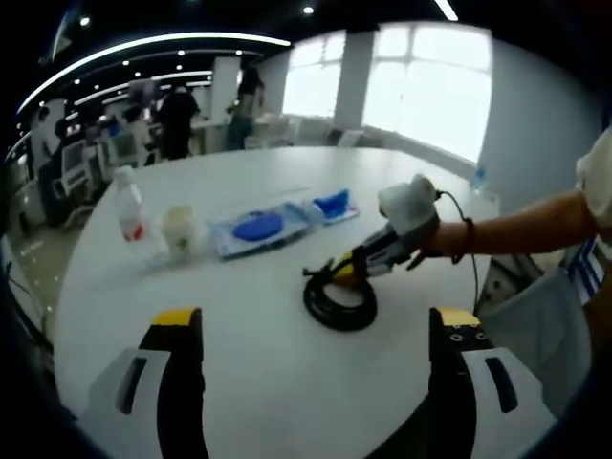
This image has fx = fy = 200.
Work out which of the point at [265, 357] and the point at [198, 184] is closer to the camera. point at [265, 357]
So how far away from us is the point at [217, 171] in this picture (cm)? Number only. 69.4
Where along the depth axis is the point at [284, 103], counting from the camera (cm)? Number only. 401.2
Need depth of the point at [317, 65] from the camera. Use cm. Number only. 298.9
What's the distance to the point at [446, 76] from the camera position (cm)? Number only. 150.3
